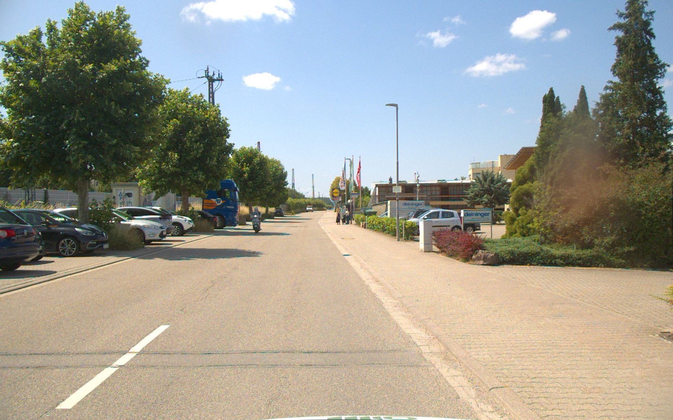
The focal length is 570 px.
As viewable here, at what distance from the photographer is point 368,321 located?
777 centimetres

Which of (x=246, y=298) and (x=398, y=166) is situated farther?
(x=398, y=166)

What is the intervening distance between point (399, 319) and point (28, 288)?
7435 mm

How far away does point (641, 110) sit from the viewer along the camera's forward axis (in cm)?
1812

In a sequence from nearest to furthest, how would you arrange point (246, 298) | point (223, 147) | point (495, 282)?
point (246, 298), point (495, 282), point (223, 147)

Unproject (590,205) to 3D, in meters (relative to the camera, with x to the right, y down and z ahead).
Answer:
(6.78, -0.04, 15.41)

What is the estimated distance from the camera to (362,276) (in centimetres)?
1323

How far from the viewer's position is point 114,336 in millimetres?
6819

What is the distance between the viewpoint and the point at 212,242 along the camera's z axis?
86.9 feet

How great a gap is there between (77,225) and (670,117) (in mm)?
18934

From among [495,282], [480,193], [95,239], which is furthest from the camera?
[480,193]

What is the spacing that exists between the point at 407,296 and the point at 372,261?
647 centimetres

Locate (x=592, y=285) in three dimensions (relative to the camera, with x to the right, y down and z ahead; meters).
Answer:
(5.02, 1.51, 11.35)

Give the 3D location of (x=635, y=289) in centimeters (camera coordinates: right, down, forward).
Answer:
(563, 152, 1086)

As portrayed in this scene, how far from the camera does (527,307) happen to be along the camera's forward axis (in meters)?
8.70

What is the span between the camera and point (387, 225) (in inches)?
1359

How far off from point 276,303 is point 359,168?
2646 inches

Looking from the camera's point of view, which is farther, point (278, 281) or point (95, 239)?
point (95, 239)

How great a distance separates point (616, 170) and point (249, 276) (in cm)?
1154

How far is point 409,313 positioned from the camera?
835cm

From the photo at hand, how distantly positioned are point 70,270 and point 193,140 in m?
22.1

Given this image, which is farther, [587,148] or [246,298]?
[587,148]

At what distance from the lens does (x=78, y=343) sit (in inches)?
254
